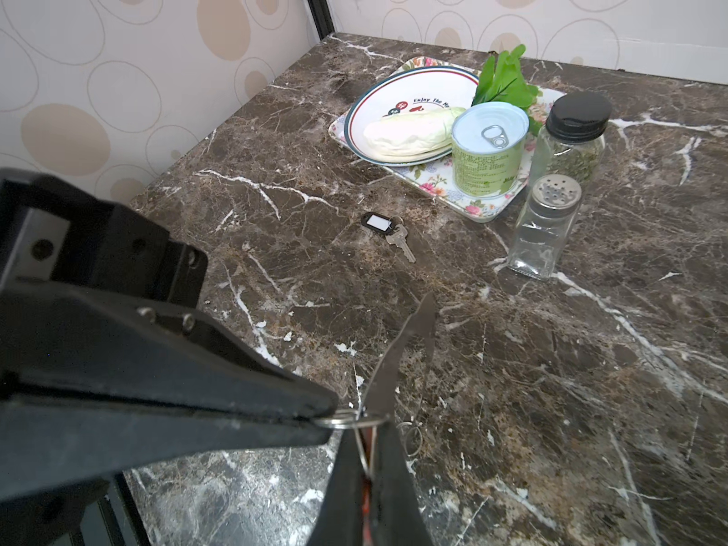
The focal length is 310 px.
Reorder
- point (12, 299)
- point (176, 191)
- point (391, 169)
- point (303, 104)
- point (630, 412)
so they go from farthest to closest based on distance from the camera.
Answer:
point (303, 104) > point (176, 191) > point (391, 169) > point (630, 412) > point (12, 299)

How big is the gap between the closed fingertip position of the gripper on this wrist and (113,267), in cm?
10.6

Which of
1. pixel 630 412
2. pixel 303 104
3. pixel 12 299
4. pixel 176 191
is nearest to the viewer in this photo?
pixel 12 299

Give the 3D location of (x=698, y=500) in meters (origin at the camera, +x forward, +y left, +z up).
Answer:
(0.190, -0.213, -0.135)

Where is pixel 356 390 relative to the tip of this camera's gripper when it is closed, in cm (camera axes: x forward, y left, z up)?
(18.6, 0.8, -5.1)

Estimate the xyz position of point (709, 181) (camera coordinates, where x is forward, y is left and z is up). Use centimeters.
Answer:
(28.9, -33.8, 8.4)

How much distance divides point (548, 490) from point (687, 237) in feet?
0.803

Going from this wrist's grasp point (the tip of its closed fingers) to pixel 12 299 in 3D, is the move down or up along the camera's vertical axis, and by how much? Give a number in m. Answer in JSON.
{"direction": "up", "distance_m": 0.044}

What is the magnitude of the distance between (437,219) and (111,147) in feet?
1.924

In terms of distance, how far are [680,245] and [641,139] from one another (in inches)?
5.43

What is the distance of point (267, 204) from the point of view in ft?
1.461

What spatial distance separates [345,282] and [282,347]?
9.2cm

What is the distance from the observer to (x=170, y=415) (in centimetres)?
8.1

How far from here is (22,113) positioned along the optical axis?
0.461 m

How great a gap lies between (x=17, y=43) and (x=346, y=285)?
565 millimetres

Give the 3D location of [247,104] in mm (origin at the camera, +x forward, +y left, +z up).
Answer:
(619, 235, 320)

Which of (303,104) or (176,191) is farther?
(303,104)

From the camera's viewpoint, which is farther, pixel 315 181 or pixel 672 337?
pixel 315 181

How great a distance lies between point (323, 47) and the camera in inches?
26.19

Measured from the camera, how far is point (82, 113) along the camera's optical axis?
505mm

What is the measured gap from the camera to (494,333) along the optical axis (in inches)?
10.75

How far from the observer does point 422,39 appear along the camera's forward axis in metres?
0.588

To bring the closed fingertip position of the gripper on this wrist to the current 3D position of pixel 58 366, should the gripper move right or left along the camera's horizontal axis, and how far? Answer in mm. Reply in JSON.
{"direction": "left", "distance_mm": 74}

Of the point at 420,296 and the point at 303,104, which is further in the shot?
the point at 303,104

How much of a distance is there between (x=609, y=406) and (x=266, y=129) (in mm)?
588

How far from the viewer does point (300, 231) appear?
400 mm

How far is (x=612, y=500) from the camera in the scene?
7.89 inches
